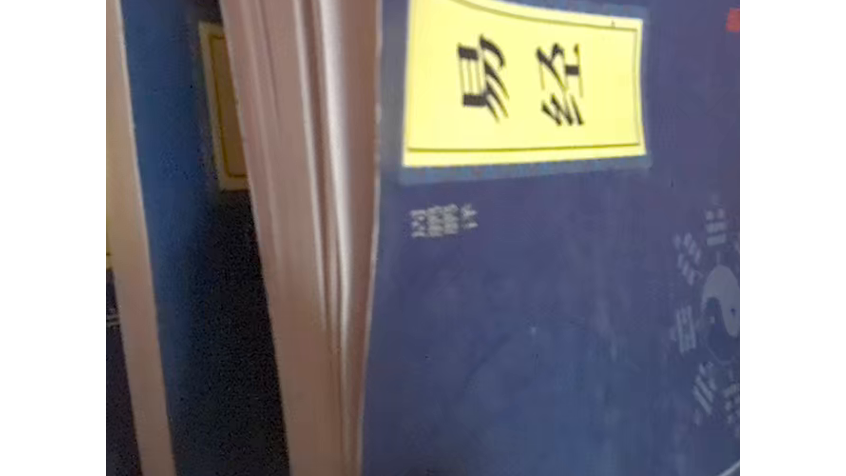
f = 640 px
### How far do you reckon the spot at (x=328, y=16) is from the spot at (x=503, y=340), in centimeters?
Looks like 6.3 centimetres.

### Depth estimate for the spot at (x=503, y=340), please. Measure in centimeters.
Looks like 12.1 centimetres.

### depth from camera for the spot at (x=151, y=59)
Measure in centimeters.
10.1 centimetres, roughly.

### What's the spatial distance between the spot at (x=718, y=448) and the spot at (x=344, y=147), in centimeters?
14.3 centimetres

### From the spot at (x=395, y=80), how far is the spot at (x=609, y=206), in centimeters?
7.3 centimetres or so.

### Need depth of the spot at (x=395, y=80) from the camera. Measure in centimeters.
Close to 9.7 centimetres.

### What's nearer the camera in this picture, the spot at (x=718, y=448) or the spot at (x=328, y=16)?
The spot at (x=328, y=16) is the nearer one.

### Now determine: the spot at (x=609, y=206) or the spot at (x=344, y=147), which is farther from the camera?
That's the spot at (x=609, y=206).

